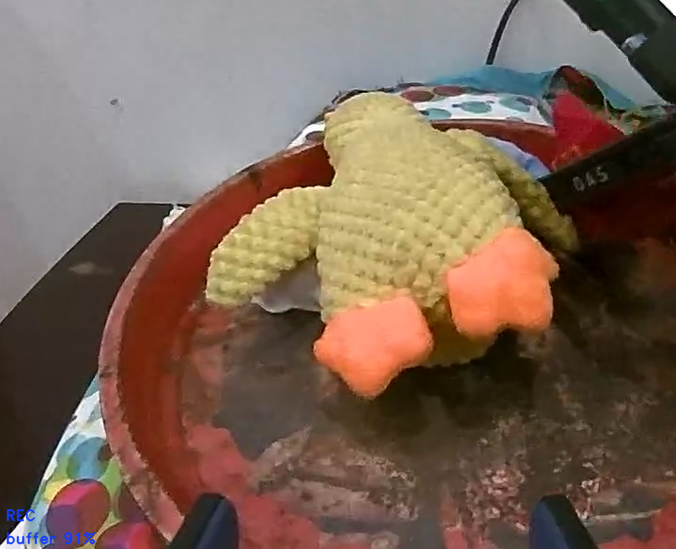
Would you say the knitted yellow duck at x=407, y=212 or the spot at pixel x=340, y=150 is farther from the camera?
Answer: The spot at pixel x=340, y=150
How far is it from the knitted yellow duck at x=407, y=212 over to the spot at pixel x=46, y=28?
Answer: ~68 cm
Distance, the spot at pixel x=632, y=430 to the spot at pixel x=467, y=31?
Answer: ~41 cm
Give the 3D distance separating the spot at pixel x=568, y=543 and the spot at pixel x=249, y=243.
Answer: ~20 cm
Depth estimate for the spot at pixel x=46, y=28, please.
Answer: ~66 cm
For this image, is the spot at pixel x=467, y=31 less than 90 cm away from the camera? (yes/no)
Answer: Yes
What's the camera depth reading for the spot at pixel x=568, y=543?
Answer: ~9 cm
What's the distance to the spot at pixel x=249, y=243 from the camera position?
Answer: ~26 cm
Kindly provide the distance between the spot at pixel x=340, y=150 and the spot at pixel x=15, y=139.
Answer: ~73 cm
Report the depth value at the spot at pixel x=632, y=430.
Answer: ~21 cm
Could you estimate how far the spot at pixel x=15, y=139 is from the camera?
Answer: ~80 cm
